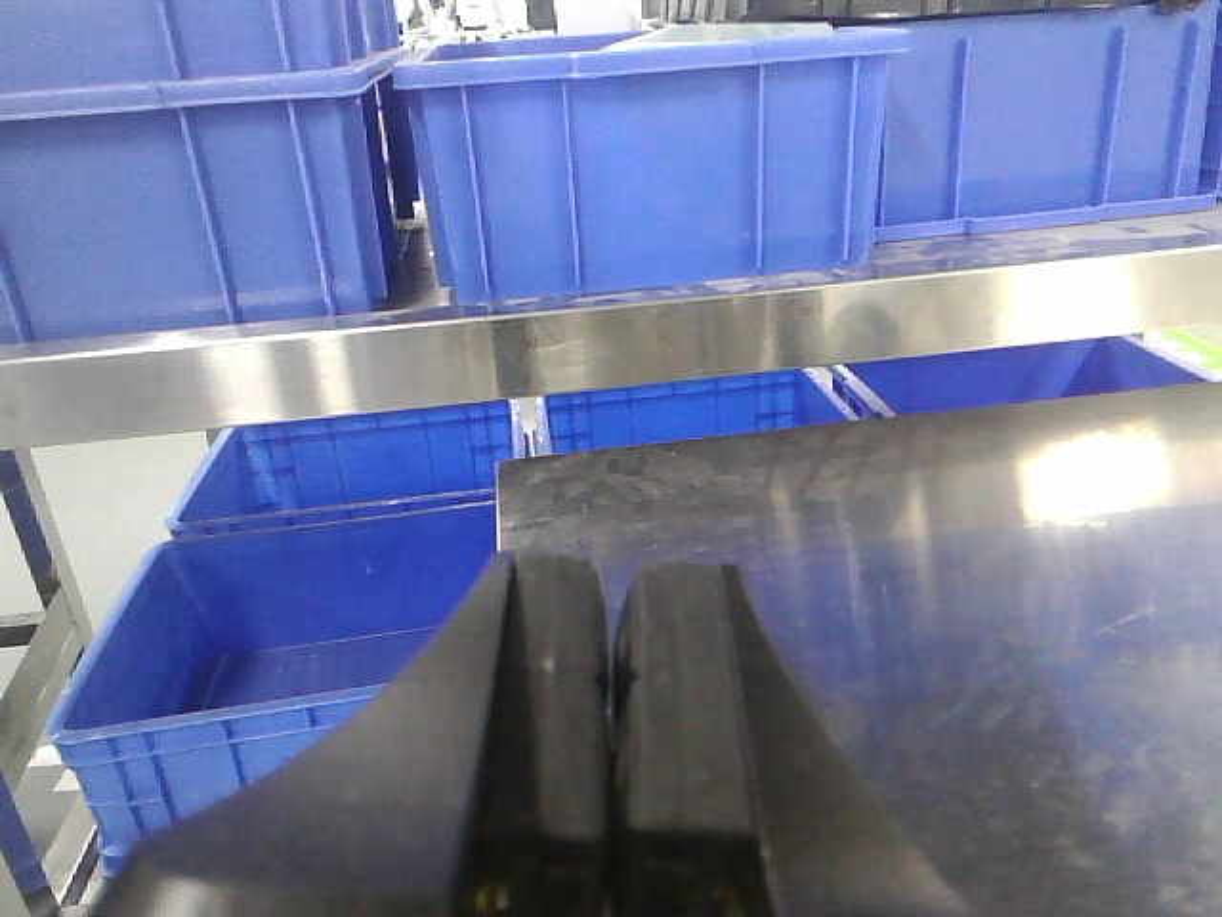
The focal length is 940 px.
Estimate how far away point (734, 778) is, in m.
0.077
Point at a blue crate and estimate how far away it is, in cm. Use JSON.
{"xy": [249, 640], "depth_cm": 122.5}
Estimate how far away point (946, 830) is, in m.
0.346
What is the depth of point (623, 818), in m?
0.076
